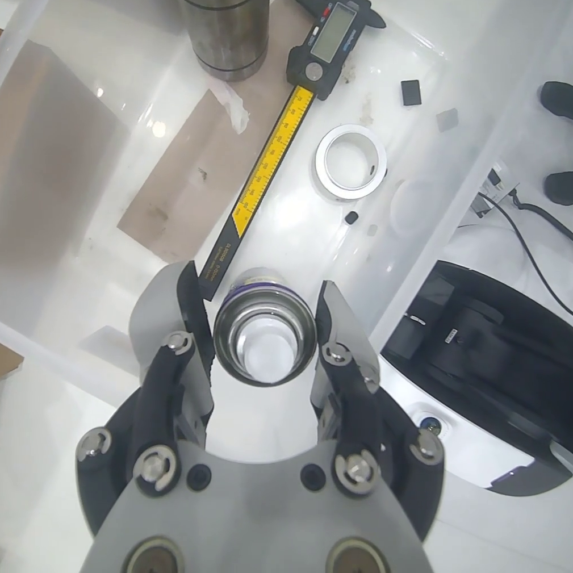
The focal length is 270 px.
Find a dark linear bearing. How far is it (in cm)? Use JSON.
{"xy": [228, 24], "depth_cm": 13.6}
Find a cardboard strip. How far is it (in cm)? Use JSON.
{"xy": [176, 183], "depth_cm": 19.4}
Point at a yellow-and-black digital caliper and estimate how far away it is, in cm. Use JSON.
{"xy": [268, 160], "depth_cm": 18.5}
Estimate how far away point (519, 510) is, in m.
0.976
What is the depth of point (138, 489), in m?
0.056
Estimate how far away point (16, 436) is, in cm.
21.7
